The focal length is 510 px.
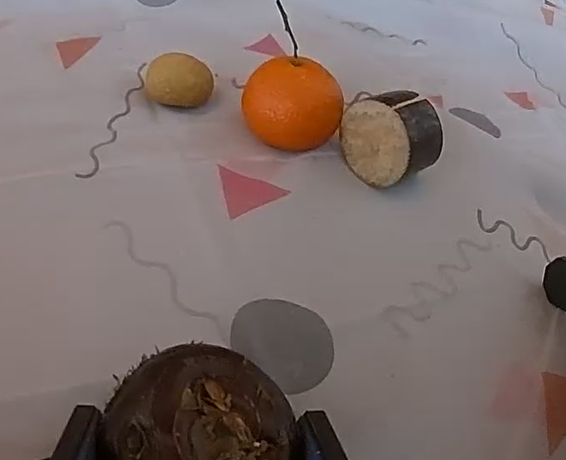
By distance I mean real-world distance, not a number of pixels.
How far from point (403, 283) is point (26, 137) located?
0.15 metres

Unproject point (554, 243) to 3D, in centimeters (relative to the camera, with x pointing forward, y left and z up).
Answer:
(20.5, -12.2, -0.3)

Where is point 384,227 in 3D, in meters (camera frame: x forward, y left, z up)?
(0.186, -0.038, 0.001)

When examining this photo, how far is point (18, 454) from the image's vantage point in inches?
4.01

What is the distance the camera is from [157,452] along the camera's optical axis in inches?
3.73

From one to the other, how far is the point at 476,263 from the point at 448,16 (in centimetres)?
23.4

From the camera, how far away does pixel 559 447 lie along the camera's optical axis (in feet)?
0.43

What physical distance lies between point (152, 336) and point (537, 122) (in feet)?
0.85

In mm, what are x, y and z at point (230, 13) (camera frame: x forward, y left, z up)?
(293, 28, 134)

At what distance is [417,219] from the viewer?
0.638 feet

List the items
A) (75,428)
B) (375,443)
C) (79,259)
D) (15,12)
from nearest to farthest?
(75,428) < (375,443) < (79,259) < (15,12)

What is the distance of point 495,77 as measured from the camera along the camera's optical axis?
12.22 inches

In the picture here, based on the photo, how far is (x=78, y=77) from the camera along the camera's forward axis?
220 millimetres

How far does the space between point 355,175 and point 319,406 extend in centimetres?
10.3

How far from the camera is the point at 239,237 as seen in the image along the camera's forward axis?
0.550 feet

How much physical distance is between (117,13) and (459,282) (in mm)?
237

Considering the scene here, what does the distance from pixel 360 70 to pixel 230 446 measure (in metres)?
0.23

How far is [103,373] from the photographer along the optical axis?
0.12m

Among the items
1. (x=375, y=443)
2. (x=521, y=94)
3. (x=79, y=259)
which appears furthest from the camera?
(x=521, y=94)

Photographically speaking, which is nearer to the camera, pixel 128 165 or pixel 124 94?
pixel 128 165

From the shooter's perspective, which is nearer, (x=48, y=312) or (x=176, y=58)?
(x=48, y=312)

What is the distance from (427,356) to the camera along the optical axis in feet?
0.49

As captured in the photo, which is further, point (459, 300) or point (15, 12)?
point (15, 12)
